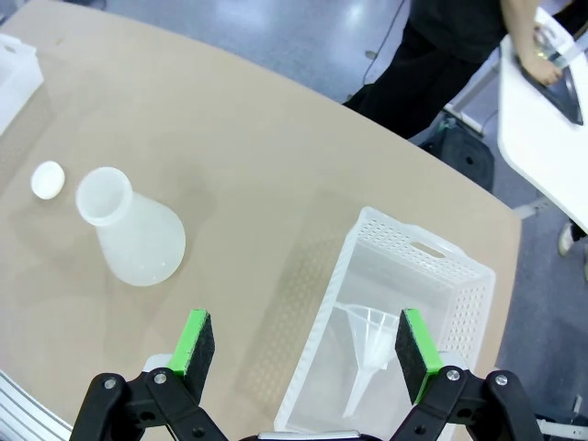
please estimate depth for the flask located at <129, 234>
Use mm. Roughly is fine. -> 265
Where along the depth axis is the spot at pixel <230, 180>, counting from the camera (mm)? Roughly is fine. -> 431
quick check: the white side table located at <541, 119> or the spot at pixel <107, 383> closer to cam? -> spot at pixel <107, 383>
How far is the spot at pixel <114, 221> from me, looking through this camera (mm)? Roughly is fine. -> 231
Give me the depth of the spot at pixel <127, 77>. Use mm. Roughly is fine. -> 447
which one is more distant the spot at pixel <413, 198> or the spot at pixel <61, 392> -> spot at pixel <413, 198>
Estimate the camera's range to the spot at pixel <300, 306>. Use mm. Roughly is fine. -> 402
